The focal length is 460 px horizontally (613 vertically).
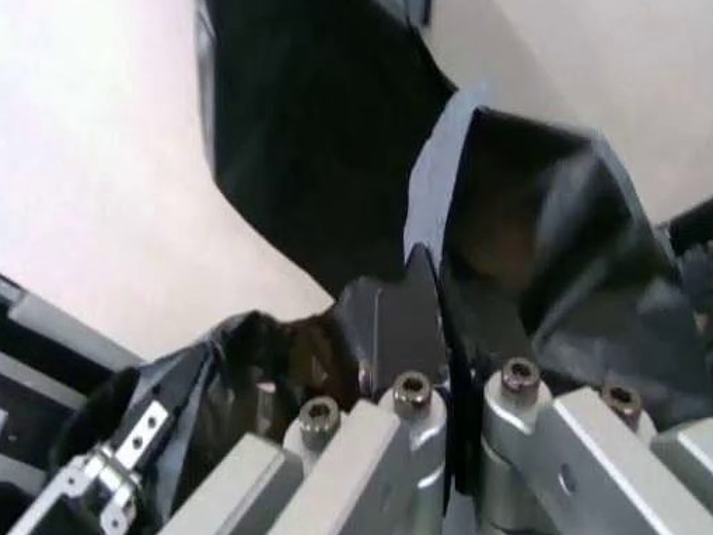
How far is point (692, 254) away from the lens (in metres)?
0.54

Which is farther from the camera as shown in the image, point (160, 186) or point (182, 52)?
point (160, 186)

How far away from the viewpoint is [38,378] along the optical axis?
3.665 feet

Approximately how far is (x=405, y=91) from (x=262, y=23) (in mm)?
126

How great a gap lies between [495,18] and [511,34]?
0.069 feet

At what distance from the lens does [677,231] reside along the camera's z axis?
53.7cm

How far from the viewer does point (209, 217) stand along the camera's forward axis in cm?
60.1

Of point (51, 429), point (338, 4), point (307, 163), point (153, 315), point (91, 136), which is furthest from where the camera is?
point (51, 429)

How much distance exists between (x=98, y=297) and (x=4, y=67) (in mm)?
303

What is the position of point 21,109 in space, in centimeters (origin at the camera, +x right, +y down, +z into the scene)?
(-37.3, -13.2, 52.7)

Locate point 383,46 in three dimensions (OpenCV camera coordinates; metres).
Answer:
(0.022, -0.132, 0.362)

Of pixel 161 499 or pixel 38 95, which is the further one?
pixel 38 95

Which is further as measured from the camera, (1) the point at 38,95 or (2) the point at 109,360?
(2) the point at 109,360

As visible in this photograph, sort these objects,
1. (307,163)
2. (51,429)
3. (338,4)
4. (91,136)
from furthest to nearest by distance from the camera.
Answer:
(51,429) → (91,136) → (307,163) → (338,4)

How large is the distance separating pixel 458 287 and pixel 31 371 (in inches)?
50.67

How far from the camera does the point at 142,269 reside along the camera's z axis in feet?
2.22

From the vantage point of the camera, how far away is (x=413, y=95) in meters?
0.38

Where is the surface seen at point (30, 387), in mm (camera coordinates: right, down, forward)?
(-754, 208, 1095)

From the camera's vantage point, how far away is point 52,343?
1.19 m

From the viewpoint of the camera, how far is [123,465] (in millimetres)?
249

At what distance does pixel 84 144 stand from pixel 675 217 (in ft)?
2.33

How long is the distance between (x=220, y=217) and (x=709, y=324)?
60.3cm

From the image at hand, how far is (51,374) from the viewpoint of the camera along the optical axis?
115.9 cm
